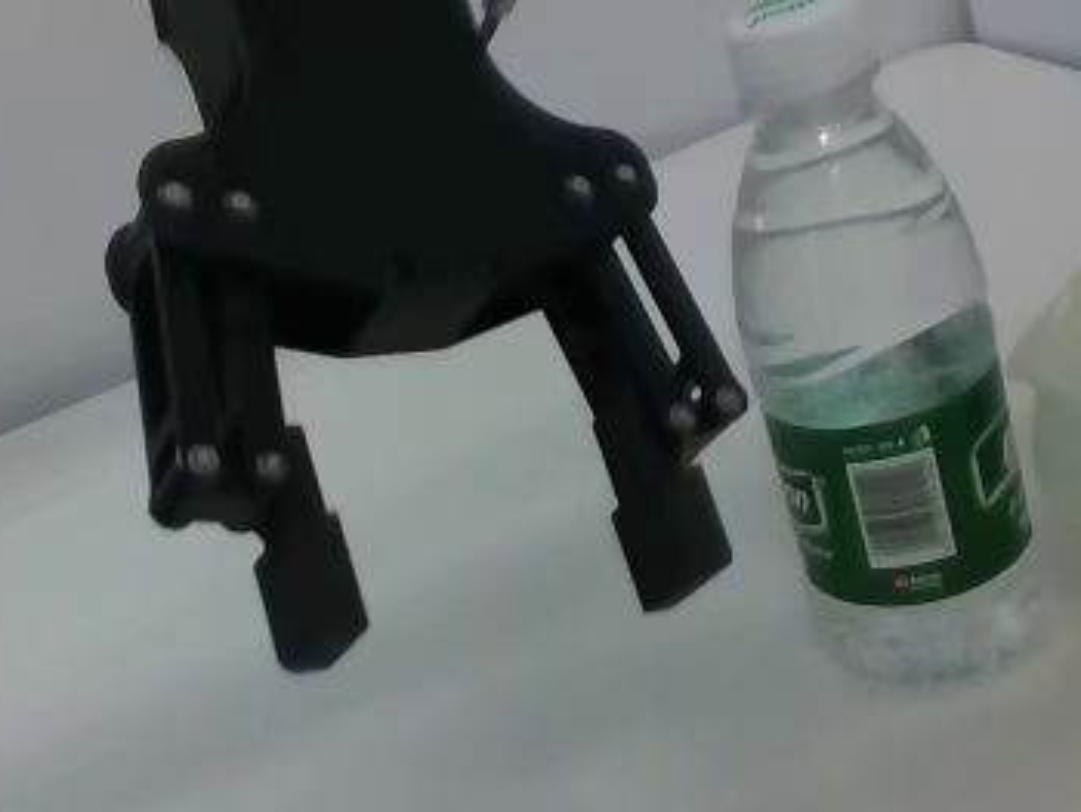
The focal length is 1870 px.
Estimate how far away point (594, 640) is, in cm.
56.2
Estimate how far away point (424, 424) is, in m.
0.73
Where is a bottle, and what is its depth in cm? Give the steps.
Location: (878, 372)
Endpoints: (748, 365), (988, 305)
Apparent size = √((988 − 748)² + (365 − 305)²) = 247 px
Physical size ≈ 5.8 cm
Depth = focal length × physical size / apparent size = 1870 × 5.8 / 247 = 43.9 cm
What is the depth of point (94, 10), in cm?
84.7
